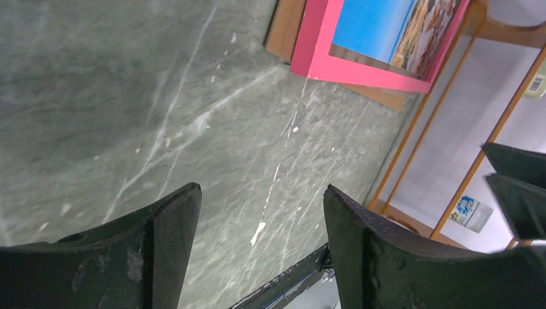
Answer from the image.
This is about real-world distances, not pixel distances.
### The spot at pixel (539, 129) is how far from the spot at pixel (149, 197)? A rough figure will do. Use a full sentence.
The distance from the spot at pixel (149, 197) to the spot at pixel (539, 129) is 84 cm.

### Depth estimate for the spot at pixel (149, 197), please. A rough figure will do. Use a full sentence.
The depth of the spot at pixel (149, 197) is 19 cm.

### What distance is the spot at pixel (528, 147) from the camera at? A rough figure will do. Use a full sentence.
From the viewpoint of this photo, the spot at pixel (528, 147) is 66 cm away.

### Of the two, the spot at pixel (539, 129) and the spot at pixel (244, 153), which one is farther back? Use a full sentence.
Comparing the spot at pixel (244, 153) and the spot at pixel (539, 129), the more distant object is the spot at pixel (539, 129).

